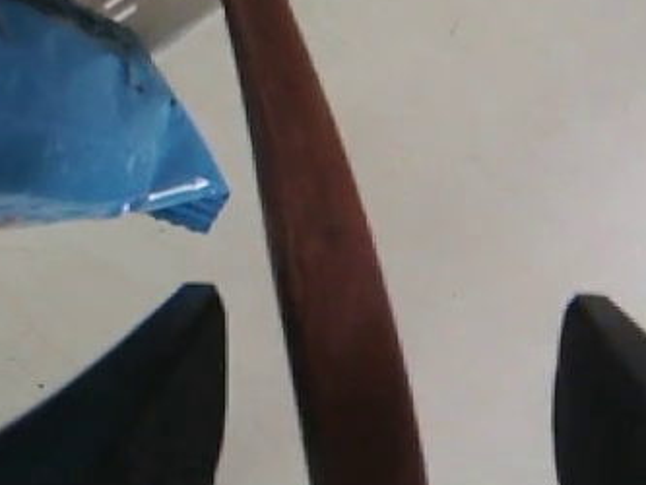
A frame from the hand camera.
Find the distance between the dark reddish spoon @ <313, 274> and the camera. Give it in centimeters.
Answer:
Approximately 11.7 centimeters.
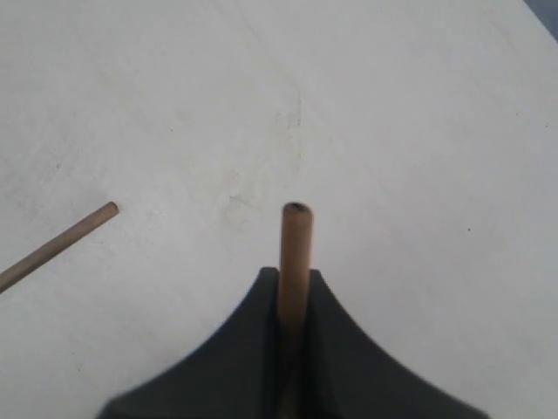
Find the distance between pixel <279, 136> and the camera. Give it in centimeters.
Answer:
Approximately 24.5 centimeters.
